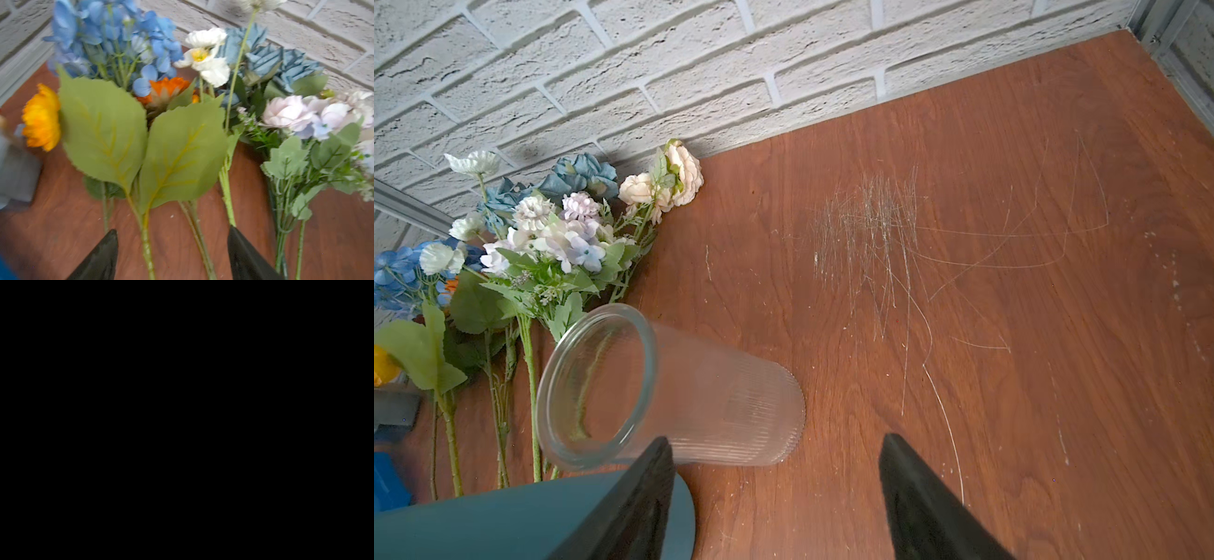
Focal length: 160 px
The loose stems located at (146, 241) and the yellow-orange sunflower located at (41, 117) sit about 0.157 meters from each other.
By my estimate, the yellow-orange sunflower located at (41, 117) is 0.136 meters from the camera.
In this image, the depth of the loose stems located at (146, 241) is roughly 0.165 meters.
The distance from the point at (201, 60) to the point at (28, 168) is 0.232 meters.
